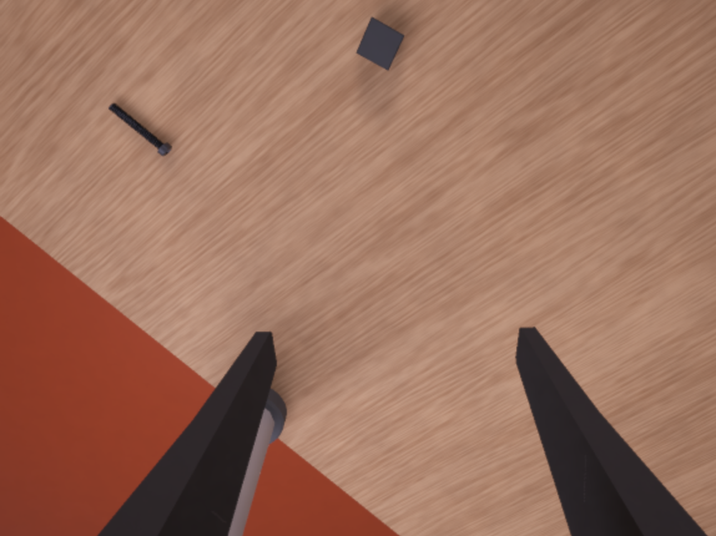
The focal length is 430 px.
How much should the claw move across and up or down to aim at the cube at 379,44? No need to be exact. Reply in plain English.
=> Go 0 in to the left and 4 in up.
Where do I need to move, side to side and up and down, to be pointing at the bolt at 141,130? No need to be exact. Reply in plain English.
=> The offset is 9 in to the left and 1 in up.
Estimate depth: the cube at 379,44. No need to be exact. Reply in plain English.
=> It's roughly 13 in from the lens.
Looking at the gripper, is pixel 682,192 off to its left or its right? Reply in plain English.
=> Going by the photo, right.
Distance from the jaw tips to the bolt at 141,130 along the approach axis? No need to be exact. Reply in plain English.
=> 10 in.
